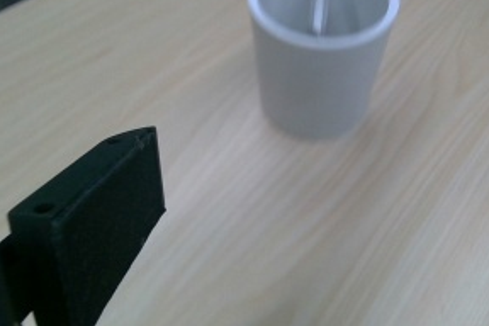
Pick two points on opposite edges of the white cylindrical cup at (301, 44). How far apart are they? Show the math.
True size ≈ 7.4 cm
Edge pixels: (255, 44), (386, 44)
Apparent size = 386 - 255 = 131 px
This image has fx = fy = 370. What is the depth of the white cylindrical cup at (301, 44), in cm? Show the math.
Distance = focal length × true size / apparent size = 370 × 7.4 / 131 = 20.9 cm
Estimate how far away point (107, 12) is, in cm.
34.2
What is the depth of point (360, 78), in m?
0.22
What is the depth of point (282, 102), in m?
0.24
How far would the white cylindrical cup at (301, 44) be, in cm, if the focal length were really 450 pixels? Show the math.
Distance = focal length × true size / apparent size = 450 × 7.4 / 131 = 25.4 cm
